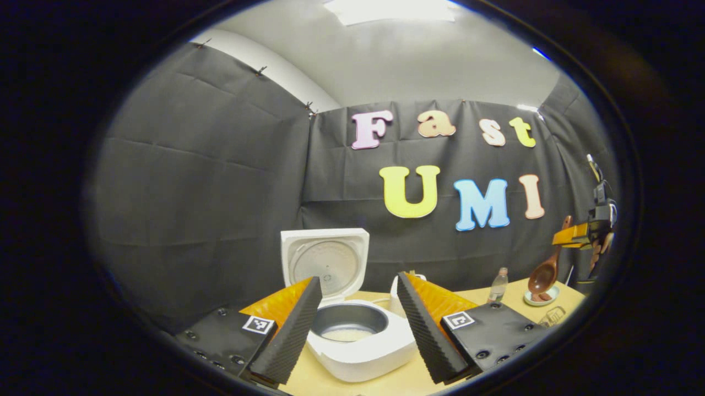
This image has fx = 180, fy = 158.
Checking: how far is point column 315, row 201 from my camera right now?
1127 millimeters
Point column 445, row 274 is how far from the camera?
793 millimeters
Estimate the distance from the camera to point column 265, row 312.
79 millimeters
